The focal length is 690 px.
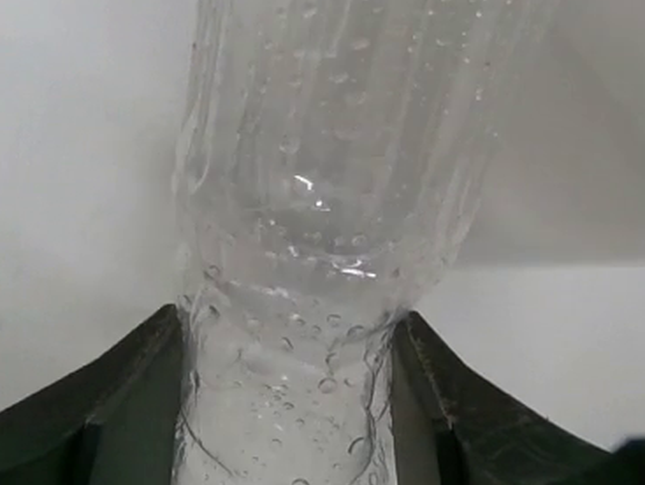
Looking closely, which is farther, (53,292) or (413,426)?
(53,292)

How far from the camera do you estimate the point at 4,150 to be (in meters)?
0.387

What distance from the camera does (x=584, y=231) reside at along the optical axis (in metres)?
0.374

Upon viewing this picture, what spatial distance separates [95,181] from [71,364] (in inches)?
4.17

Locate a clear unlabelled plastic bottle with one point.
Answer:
(333, 152)

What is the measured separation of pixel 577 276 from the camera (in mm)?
458

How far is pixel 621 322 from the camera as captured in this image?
473mm

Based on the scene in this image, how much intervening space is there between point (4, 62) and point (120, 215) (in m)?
0.110

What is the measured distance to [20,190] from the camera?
0.386 meters

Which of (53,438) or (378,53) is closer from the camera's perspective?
(53,438)

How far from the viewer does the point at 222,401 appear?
14.1cm

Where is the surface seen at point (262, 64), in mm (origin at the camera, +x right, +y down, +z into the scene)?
(-14, -42, 161)

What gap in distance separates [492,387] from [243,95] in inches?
3.80

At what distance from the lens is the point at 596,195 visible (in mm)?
360

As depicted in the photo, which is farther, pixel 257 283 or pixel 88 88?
pixel 88 88

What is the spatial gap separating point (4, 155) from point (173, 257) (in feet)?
0.362

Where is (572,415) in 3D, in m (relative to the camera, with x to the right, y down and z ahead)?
(0.164, 0.113, 0.451)

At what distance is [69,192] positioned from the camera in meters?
0.396
